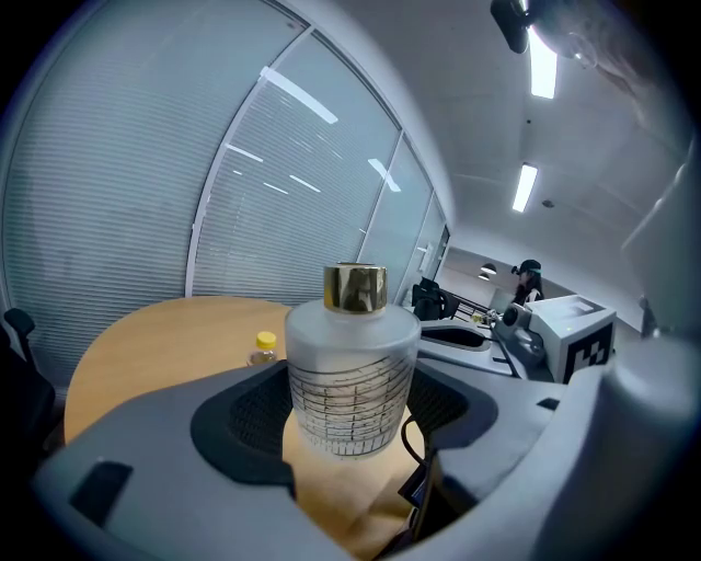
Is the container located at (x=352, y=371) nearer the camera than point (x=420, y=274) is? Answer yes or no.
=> Yes.
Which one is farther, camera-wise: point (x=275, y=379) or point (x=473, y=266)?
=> Point (x=473, y=266).
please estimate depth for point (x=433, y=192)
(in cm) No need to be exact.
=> 206cm.
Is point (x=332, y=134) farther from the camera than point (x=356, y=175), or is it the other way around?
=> Point (x=356, y=175).
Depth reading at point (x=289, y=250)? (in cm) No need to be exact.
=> 91cm.
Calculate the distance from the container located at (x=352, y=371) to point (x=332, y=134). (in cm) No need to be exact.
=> 118cm.
